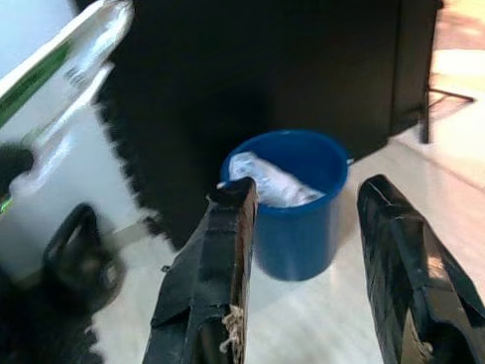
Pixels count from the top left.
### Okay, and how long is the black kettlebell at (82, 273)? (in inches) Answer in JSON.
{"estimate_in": 8.0}

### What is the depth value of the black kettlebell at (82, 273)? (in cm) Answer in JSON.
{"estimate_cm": 87.7}

